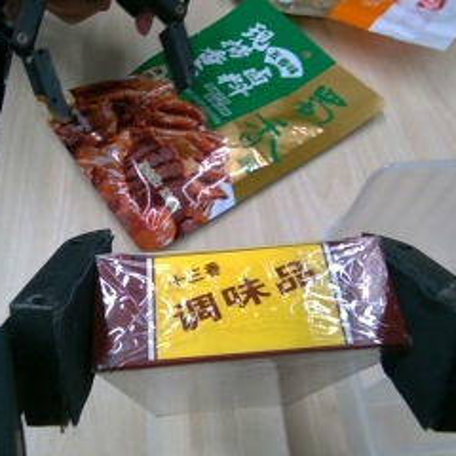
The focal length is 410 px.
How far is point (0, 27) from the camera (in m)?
0.23
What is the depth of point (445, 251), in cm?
25.6
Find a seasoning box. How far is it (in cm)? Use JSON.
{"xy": [234, 327], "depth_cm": 7.2}
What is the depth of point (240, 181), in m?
0.29
